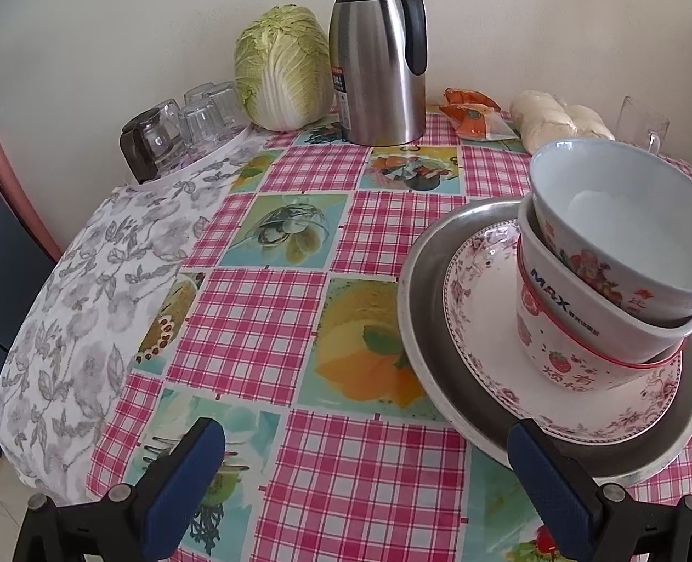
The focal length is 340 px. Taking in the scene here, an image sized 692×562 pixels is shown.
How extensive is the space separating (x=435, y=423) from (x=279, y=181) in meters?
0.338

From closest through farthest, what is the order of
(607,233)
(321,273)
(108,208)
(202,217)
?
(607,233), (321,273), (202,217), (108,208)

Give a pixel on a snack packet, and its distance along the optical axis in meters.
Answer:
(475, 112), 0.405 meters

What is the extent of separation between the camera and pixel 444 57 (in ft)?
1.616

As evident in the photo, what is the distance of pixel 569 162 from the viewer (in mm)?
142

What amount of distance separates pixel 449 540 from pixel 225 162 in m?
0.549

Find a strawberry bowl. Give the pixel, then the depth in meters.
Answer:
[556,360], 0.145 meters

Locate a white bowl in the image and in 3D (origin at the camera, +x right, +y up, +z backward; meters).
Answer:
(574, 299), at (0.094, -0.005, -0.115)

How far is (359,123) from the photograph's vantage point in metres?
0.433

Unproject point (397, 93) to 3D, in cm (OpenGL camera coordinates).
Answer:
(6.3, 25.0, -39.1)

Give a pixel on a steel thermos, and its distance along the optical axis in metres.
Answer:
(378,52), 0.350 metres

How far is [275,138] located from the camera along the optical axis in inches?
20.38

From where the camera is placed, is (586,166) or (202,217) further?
(202,217)

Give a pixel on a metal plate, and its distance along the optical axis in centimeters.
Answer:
[423,343], 17.7 centimeters

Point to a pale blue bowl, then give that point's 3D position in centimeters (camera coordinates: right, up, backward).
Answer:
[639, 222], at (15.6, 3.9, -12.8)

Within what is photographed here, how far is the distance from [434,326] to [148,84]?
81.8 centimetres

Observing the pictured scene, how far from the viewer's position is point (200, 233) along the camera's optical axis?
37.6 centimetres

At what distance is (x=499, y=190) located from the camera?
13.69 inches

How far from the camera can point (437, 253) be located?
0.226m

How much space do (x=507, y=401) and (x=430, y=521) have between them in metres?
0.089

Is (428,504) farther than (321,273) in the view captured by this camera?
No

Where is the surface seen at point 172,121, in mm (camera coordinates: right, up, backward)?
(-320, 305, -513)

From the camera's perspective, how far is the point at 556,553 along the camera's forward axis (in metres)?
0.123
